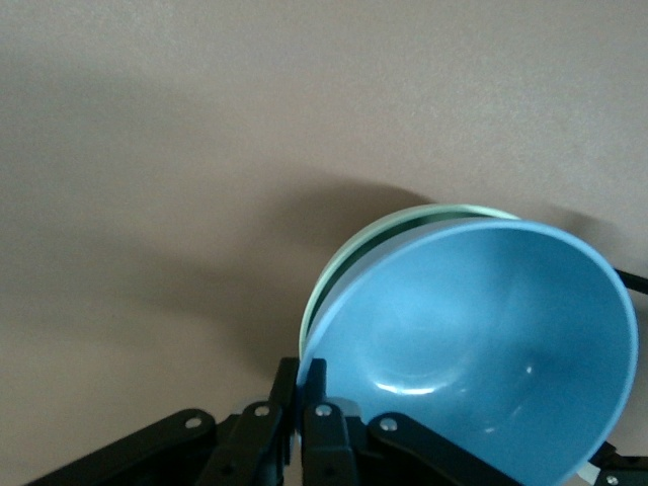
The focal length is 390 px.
measured depth of pixel (248, 307) ... 22.9 cm
3D distance between pixel (91, 402) and pixel (297, 159) ... 19.8 cm
farther item, pixel (337, 410) vs pixel (51, 39) ... pixel (51, 39)
depth of pixel (297, 159) ... 20.5 cm
pixel (409, 152) z-depth ... 20.8 cm
larger camera distance pixel (262, 143) or pixel (91, 402) ... pixel (91, 402)
pixel (51, 39)–pixel (248, 307) distance ... 16.2 cm
line length pixel (409, 152) to pixel (262, 143) ... 7.7 cm
